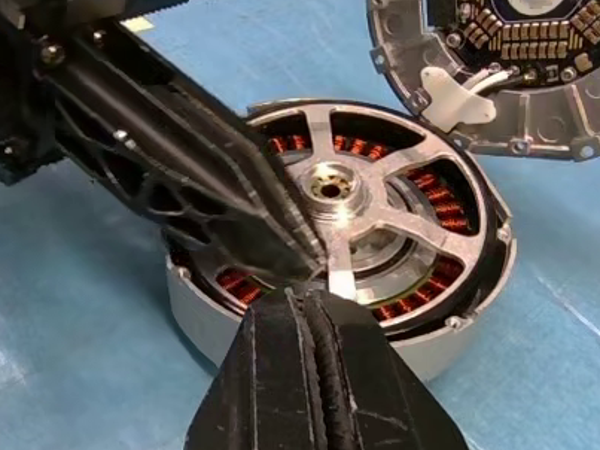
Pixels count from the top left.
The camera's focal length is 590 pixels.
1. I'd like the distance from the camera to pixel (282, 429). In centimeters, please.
About 6.3 cm.
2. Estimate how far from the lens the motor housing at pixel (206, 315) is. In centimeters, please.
Depth: 14.4 cm.
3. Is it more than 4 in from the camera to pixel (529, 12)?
yes
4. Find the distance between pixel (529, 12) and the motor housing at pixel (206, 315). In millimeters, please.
About 116 mm, straight-line.
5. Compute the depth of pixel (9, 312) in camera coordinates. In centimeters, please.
It's roughly 16.2 cm from the lens.
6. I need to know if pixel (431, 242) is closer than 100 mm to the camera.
no
